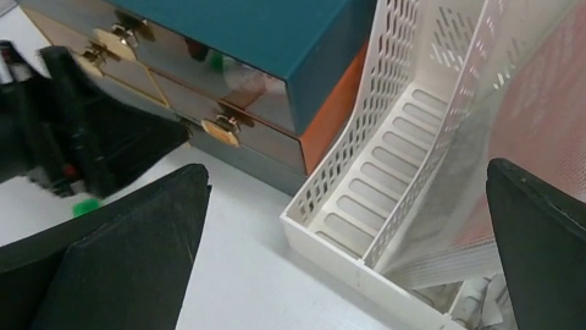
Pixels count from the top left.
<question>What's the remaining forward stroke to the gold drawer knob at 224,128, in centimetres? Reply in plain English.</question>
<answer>It's 17.7 centimetres.</answer>
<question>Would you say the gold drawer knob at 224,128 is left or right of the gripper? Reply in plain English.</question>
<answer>Going by the photo, left.</answer>
